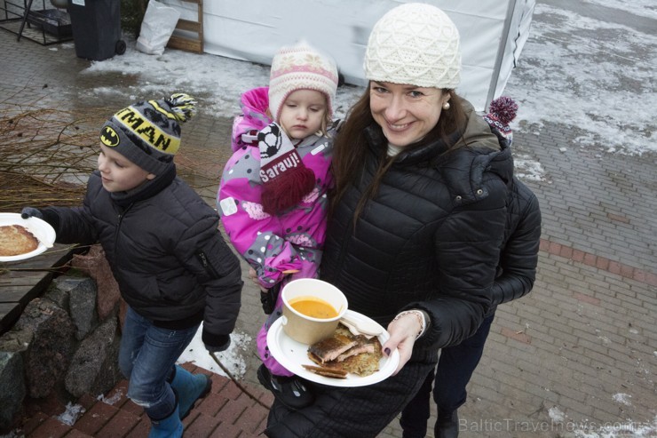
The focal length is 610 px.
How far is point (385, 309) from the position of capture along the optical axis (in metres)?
2.34

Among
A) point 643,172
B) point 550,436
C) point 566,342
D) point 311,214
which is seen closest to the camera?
point 311,214

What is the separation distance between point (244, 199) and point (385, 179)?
0.59 metres

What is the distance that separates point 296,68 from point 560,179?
262 inches

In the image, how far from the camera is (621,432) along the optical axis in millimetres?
4391

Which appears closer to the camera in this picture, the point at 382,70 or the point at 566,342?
the point at 382,70

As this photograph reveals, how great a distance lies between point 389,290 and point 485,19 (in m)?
7.99

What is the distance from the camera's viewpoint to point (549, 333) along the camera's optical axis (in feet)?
17.6

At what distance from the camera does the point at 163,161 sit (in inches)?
107

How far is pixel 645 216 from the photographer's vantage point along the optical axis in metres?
7.62

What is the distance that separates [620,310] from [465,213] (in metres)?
4.52

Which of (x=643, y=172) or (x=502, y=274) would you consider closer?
(x=502, y=274)

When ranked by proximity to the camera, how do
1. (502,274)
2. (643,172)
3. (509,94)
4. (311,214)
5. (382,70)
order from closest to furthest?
(382,70) → (311,214) → (502,274) → (643,172) → (509,94)

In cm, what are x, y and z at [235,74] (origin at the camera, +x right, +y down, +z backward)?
(-156, -243, -1025)

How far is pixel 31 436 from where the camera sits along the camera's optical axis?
2.97 meters

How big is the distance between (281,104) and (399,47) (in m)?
0.63

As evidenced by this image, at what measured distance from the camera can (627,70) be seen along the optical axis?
42.4 ft

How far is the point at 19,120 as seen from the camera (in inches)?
152

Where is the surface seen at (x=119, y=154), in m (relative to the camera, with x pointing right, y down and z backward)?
(-0.90, -0.28, -2.62)

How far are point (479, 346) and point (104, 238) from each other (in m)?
2.09

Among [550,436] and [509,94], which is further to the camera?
[509,94]

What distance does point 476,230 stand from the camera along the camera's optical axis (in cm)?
204

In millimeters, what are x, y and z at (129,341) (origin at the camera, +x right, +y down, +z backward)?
(-1041, 640, -3186)
